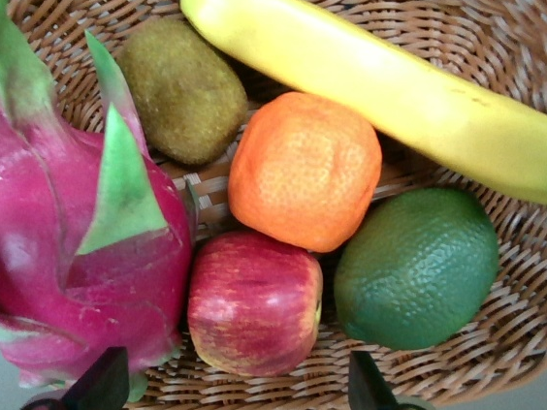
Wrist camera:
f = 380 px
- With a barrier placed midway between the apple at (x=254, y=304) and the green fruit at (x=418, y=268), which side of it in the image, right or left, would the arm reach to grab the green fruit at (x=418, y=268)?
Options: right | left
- right
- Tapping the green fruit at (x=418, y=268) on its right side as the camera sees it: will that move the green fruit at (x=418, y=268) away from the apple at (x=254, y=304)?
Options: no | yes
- no
